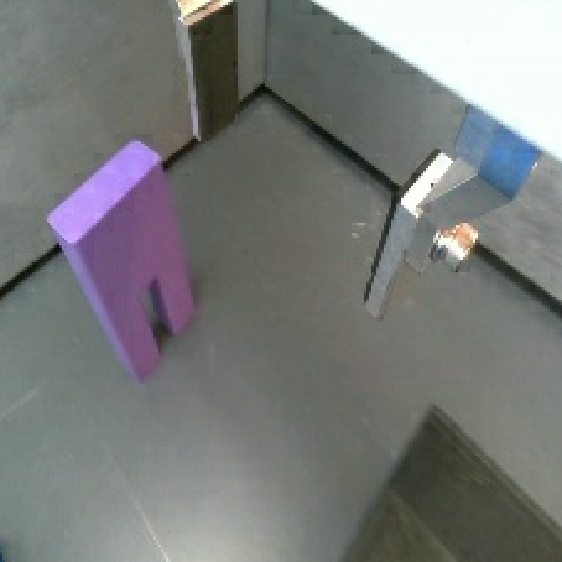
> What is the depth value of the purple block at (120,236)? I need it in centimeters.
18.5 cm
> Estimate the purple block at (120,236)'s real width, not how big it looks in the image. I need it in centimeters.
5.5 cm
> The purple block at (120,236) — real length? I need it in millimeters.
100 mm
